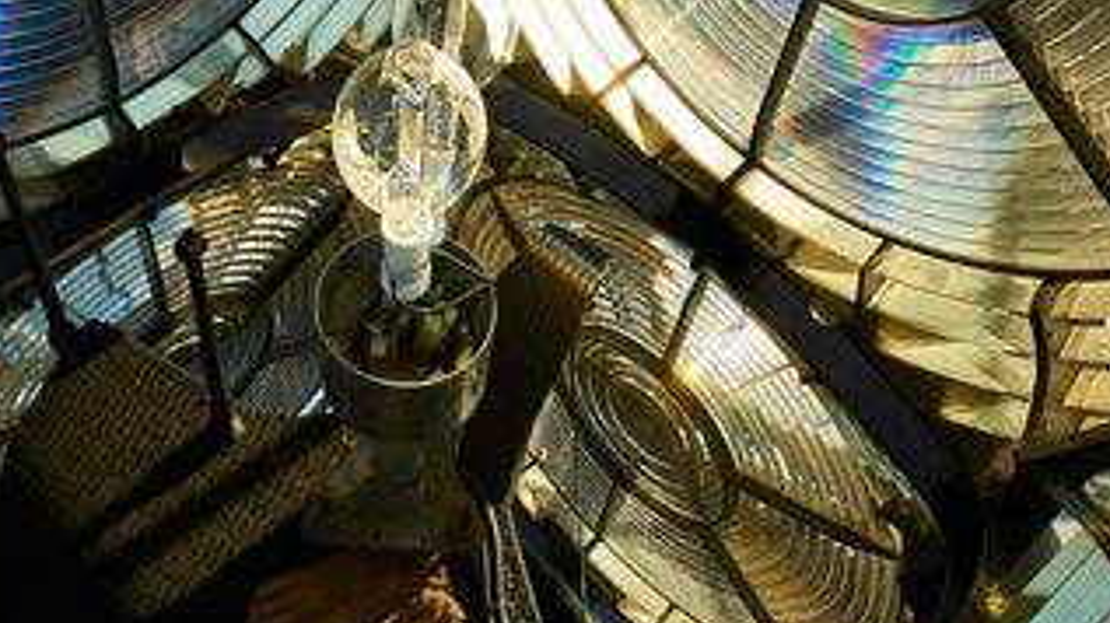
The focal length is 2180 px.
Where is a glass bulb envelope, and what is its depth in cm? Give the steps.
Pixel: (407, 148)
Edge pixels: (407, 299), (411, 40)
Apparent size = sqrt((411 - 407)**2 + (299 - 40)**2) = 259 px
True size ~ 22.8 cm
Depth = focal length * true size / apparent size = 2180 * 22.8 / 259 = 191.9 cm
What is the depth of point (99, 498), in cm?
221.7
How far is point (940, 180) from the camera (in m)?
2.19
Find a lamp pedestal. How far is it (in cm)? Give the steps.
Pixel: (400, 411)
Edge pixels: (383, 243), (393, 551)
Apparent size = sqrt((393 - 383)**2 + (551 - 243)**2) = 308 px
True size ~ 28.5 cm
Depth = focal length * true size / apparent size = 2180 * 28.5 / 308 = 201.7 cm
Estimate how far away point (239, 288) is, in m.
2.56
